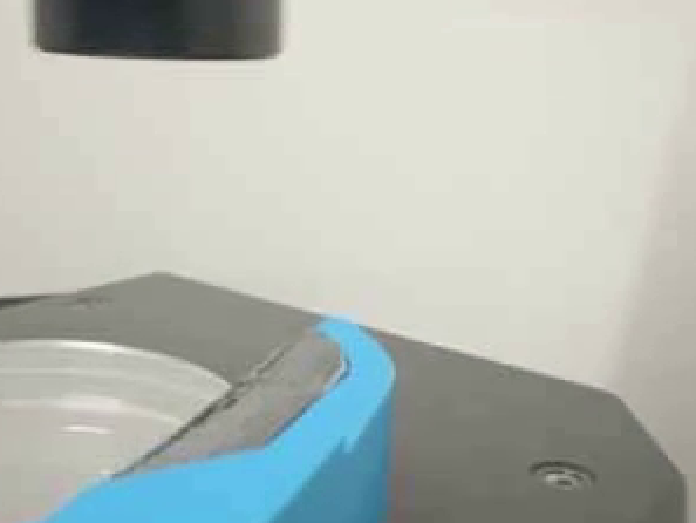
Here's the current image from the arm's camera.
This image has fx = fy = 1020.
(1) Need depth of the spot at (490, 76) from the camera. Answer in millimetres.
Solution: 678 mm
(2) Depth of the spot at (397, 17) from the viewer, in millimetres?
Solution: 696 mm
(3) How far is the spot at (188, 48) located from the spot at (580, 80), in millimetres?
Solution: 517 mm
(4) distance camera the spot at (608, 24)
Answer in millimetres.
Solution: 642 mm
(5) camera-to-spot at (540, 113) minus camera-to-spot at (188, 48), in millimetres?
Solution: 494 mm
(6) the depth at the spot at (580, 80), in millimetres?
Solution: 655 mm
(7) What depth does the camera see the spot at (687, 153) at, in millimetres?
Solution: 639 mm
